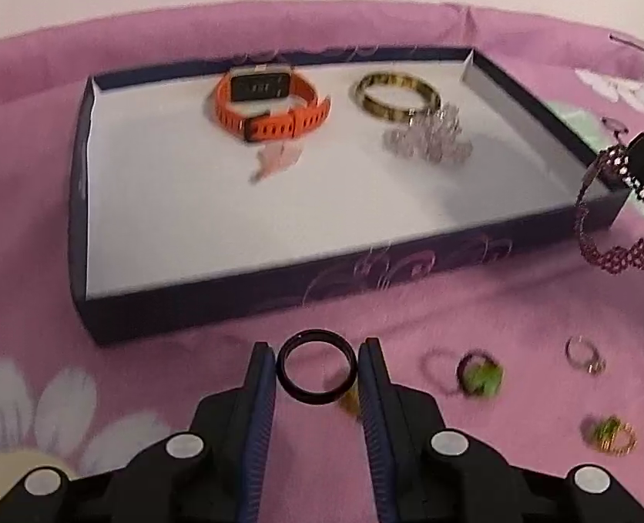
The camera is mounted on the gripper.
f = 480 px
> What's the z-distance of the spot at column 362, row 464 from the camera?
Around 6.1 in
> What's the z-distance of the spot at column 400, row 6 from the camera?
Around 14.9 in
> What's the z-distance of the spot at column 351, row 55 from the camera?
Around 12.5 in
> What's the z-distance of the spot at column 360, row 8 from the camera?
Around 14.4 in
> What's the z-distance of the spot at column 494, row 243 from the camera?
Around 8.5 in
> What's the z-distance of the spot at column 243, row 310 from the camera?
Around 7.3 in
